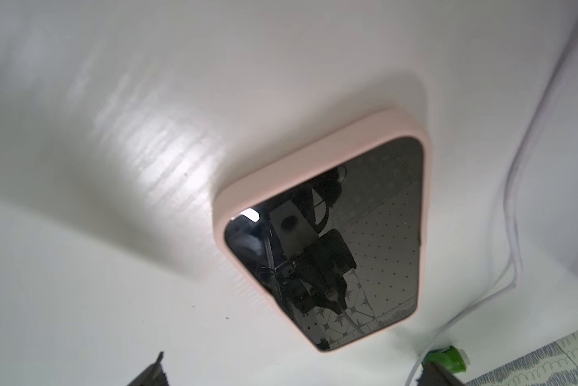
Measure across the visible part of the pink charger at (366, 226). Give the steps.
Physical size ≈ 7.5 cm
Opposite edges: (253, 283), (428, 195)
Apparent size = √((428 - 253)² + (283 - 195)²) = 196 px
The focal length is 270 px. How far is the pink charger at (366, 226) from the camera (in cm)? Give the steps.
Distance from the camera = focal length × physical size / apparent size = 270 × 7.5 / 196 = 10.3 cm
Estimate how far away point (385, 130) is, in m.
0.079
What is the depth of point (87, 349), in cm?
12.4
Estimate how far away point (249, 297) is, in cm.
13.1
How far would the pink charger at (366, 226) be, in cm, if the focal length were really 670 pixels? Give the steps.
Distance from the camera = focal length × physical size / apparent size = 670 × 7.5 / 196 = 25.6 cm
